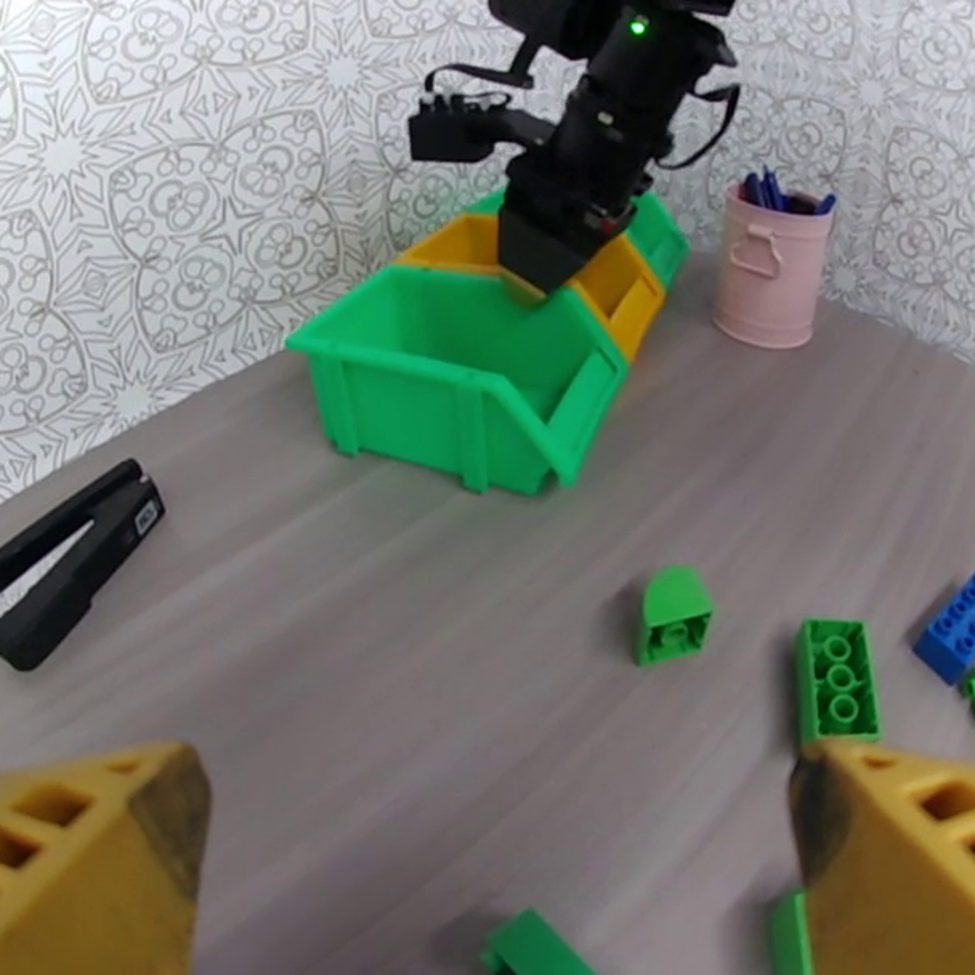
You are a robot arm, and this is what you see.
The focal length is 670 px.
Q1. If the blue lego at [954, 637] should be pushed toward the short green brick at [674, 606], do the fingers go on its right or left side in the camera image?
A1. Right.

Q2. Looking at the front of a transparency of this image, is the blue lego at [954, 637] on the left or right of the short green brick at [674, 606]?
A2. Right.

